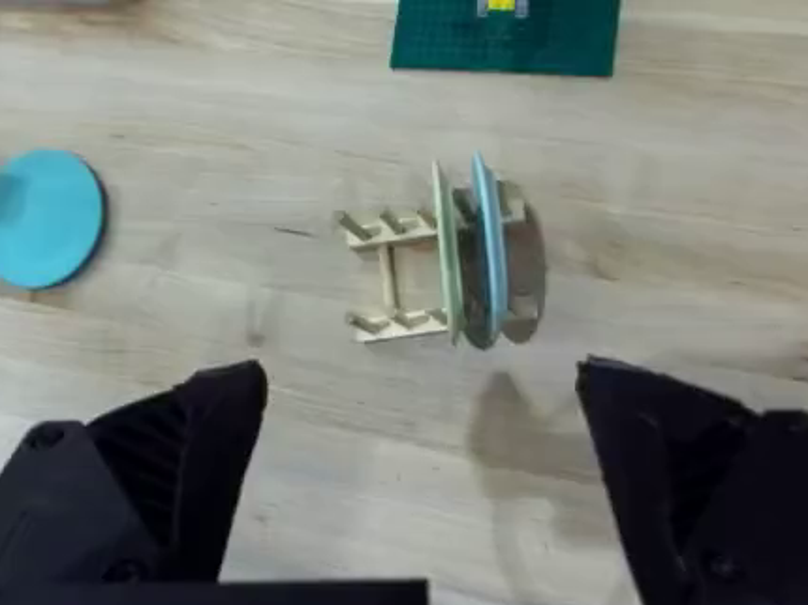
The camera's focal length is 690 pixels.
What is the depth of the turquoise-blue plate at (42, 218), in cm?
57.9
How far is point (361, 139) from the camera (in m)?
0.511
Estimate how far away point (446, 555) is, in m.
0.466
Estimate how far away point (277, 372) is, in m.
0.505
